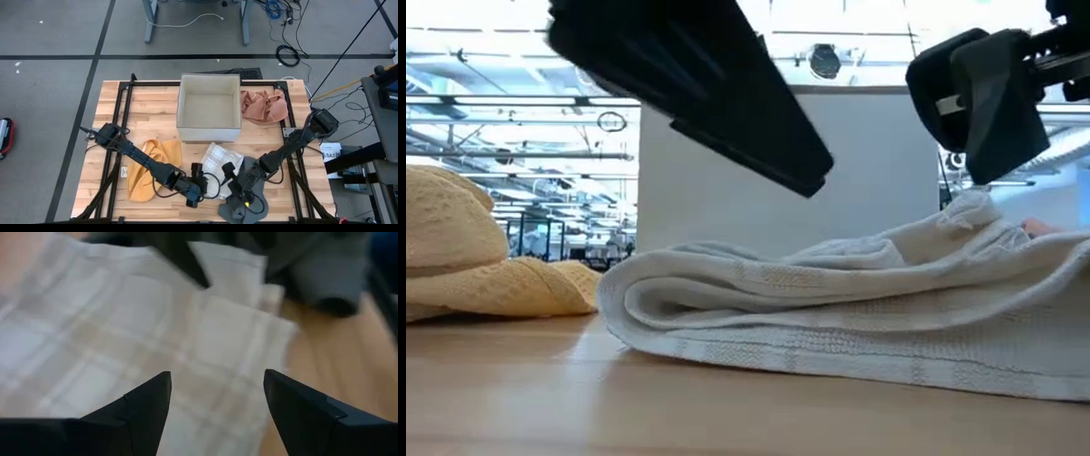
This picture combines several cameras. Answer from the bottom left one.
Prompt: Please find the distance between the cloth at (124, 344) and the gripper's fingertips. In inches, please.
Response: About 5.1 in from the cloth at (124, 344).

